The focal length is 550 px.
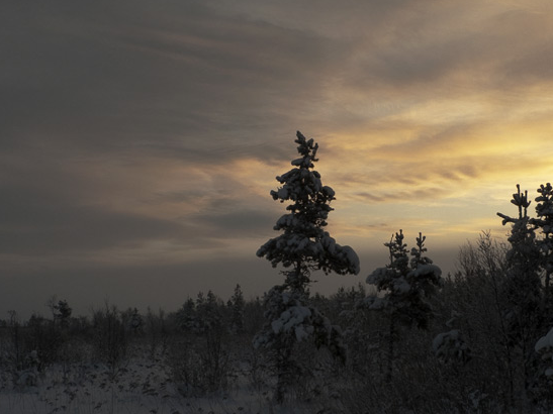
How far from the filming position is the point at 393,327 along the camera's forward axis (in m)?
21.9

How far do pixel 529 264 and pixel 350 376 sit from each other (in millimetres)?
11148

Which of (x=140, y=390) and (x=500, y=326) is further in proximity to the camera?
(x=140, y=390)

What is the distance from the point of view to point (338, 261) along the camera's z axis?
69.7ft

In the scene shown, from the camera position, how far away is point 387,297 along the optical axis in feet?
72.1

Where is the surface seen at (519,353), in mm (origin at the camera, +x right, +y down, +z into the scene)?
(7405, 4506, 16339)

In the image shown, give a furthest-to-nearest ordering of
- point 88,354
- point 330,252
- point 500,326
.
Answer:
point 88,354 → point 330,252 → point 500,326

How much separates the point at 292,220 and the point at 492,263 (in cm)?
767

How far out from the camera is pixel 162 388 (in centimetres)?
2561

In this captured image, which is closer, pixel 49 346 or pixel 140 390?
pixel 140 390

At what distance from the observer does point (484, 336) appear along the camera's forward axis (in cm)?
1671

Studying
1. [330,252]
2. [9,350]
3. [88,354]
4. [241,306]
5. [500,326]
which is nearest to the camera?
[500,326]

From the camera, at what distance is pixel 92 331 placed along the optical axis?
4755 centimetres

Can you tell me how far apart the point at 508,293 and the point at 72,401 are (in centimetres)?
1642

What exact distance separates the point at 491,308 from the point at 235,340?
3502 centimetres

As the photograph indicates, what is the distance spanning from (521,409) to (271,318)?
31.2 feet

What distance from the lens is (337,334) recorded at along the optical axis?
22.0 m

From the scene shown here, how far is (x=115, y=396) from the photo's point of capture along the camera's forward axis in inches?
931

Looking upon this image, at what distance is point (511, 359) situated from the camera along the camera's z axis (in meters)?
16.1

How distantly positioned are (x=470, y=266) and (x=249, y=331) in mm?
56633

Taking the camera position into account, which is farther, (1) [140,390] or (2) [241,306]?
(2) [241,306]

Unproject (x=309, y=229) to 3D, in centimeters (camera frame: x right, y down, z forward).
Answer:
(132, 88, 2104)

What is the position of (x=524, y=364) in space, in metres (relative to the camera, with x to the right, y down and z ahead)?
(7.35, 4.68, 15.88)
